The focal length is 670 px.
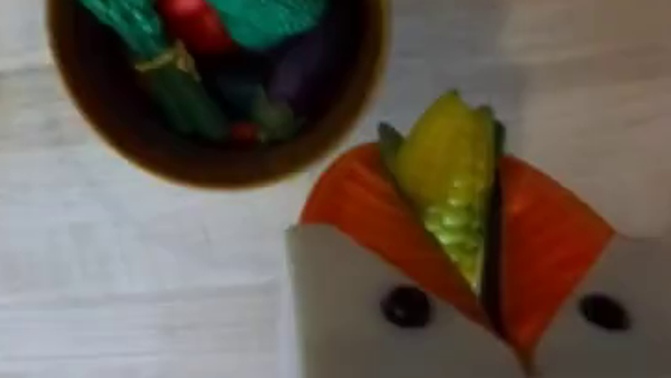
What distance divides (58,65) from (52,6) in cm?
2.4

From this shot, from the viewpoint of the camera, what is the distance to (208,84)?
0.31 metres

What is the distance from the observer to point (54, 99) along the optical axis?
368 millimetres

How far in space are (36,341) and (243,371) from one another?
0.13m

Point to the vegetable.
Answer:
(443, 163)

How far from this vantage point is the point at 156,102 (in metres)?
0.31

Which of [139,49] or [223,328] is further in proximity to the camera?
[223,328]

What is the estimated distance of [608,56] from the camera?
358 millimetres

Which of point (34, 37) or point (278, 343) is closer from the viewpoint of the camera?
point (34, 37)

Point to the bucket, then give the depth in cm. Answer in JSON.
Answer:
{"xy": [78, 80], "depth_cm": 27.2}

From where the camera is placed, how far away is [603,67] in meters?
0.36

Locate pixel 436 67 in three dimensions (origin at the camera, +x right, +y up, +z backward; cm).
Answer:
(5.3, 6.5, -36.1)

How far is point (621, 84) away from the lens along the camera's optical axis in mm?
362

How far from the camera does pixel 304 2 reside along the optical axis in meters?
0.27

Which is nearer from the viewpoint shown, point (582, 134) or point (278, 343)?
point (582, 134)

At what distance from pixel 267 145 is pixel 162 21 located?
2.92 inches

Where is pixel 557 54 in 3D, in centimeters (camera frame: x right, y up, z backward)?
(11.4, 7.0, -35.9)

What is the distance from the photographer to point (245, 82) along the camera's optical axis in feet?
1.02

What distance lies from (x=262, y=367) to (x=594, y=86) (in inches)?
9.62
